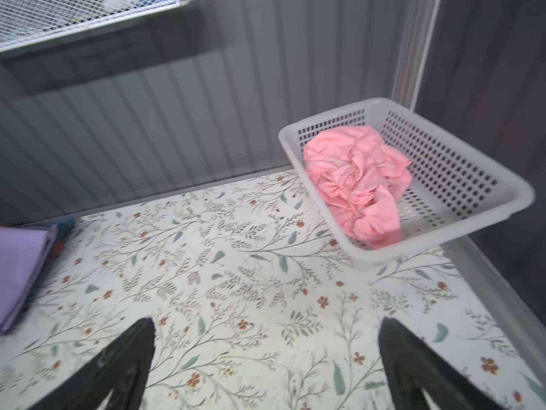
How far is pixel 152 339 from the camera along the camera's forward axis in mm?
90

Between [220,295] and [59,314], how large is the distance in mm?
312

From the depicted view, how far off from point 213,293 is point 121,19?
392 mm

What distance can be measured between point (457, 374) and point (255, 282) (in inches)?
13.82

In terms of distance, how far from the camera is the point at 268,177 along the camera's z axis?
580 mm

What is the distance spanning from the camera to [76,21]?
0.29 m

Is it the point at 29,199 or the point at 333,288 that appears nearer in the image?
the point at 333,288

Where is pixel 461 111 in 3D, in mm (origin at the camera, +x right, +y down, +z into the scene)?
(317, -147, 389)

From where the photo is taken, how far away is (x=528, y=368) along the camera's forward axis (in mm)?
270

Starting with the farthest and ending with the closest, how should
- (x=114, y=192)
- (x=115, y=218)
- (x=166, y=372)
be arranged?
(x=114, y=192) > (x=115, y=218) > (x=166, y=372)

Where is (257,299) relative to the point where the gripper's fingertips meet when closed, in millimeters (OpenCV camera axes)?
(-23, 96, 284)

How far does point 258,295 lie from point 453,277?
0.976 ft

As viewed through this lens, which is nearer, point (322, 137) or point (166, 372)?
point (166, 372)

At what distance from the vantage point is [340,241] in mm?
302

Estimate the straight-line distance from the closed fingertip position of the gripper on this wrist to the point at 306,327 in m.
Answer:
0.28

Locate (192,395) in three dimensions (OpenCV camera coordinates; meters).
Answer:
(-0.107, 0.237, 0.308)

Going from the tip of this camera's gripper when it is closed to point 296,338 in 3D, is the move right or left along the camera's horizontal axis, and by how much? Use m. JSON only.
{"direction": "right", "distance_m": 0.035}

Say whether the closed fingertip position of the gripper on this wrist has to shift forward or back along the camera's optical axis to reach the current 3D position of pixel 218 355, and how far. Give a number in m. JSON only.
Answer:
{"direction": "forward", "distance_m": 0.239}

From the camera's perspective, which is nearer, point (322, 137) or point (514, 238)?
point (514, 238)

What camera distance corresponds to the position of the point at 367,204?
0.42 m

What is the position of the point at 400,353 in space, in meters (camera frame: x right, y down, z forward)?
(0.047, 0.052, 0.087)

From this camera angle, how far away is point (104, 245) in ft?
1.72

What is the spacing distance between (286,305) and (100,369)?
0.32 meters

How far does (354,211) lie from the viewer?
0.43 m

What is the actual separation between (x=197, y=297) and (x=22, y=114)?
51.9 cm

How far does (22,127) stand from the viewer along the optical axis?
0.49 m

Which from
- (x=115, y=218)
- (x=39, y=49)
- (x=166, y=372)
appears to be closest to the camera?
(x=166, y=372)
